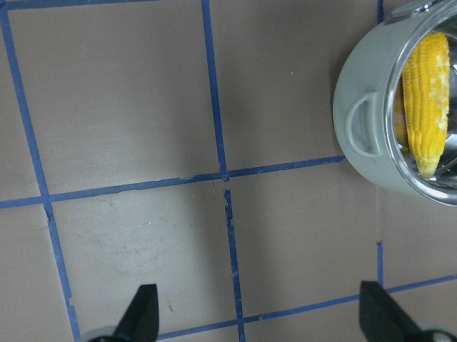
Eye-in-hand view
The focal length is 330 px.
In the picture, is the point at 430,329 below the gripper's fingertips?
yes

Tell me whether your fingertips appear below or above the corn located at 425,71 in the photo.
below

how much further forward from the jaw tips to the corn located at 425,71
254 millimeters

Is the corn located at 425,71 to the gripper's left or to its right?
right

